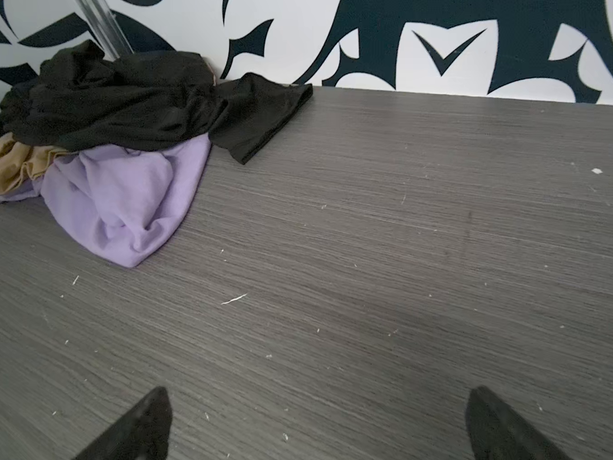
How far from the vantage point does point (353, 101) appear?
426 mm

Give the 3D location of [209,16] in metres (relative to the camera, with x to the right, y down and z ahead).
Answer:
(-0.156, -0.324, 0.497)

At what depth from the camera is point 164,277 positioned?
314 mm

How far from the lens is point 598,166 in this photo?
0.914ft

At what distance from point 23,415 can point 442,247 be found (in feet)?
1.227

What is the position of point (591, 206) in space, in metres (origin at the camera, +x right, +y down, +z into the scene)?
(0.255, -0.020, 0.257)

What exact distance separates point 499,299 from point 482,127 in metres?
0.206

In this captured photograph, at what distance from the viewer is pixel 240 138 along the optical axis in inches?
15.72

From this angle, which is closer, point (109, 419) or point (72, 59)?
point (109, 419)

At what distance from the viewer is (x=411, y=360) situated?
0.218m

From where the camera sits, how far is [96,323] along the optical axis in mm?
298

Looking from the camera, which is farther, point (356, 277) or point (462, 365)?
point (356, 277)

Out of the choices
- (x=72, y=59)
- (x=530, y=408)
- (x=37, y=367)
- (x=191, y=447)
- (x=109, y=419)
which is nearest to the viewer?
(x=530, y=408)

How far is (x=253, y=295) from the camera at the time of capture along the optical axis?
27.8 cm

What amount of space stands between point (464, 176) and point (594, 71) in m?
0.207

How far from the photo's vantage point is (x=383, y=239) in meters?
0.283

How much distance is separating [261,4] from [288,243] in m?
0.355

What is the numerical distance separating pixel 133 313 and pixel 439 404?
0.271 metres

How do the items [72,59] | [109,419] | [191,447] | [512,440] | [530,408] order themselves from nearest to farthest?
1. [512,440]
2. [530,408]
3. [191,447]
4. [109,419]
5. [72,59]

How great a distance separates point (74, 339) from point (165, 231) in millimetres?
120

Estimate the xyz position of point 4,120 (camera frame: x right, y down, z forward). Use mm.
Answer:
(-453, -155, 481)

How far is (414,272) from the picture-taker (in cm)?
25.7

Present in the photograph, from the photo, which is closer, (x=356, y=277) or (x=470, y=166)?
(x=356, y=277)
